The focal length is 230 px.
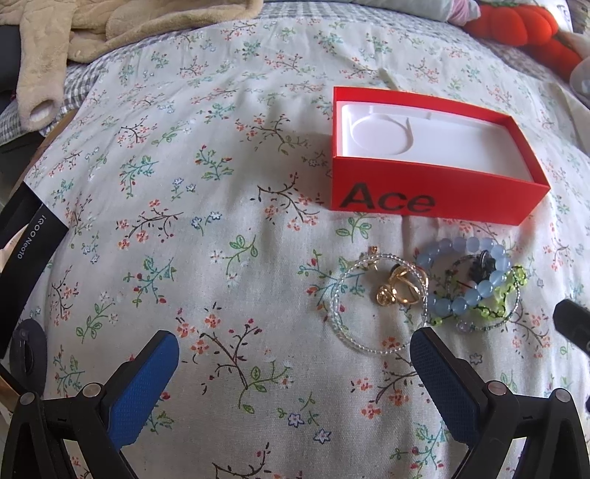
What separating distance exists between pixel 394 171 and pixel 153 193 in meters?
0.20

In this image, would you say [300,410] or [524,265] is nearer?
[300,410]

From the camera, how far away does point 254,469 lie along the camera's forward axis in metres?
0.12

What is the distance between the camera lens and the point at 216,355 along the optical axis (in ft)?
0.51

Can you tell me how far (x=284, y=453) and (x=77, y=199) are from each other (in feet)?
1.04

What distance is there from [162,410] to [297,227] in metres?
0.16

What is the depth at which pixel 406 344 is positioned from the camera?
15.5 centimetres

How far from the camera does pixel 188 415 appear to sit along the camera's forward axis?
132 millimetres

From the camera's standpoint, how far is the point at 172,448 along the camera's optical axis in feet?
0.39

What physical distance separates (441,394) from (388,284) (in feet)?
0.35

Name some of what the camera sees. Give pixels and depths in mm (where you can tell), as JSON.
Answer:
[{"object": "green bead bracelet", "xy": [501, 294]}, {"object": "blue bead bracelet", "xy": [475, 283]}, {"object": "red box", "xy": [435, 199], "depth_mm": 180}, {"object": "clear bead bracelet", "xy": [344, 324]}]

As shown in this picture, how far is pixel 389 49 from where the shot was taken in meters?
0.34

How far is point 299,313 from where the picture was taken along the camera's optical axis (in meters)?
0.17

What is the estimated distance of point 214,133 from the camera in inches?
10.03

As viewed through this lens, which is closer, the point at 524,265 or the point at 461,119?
the point at 524,265

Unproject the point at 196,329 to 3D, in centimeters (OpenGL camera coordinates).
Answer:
(-6.5, -5.4, -16.3)

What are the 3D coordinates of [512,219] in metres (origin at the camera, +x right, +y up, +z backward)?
(0.191, 0.025, -0.180)

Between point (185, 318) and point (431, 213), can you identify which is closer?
point (185, 318)
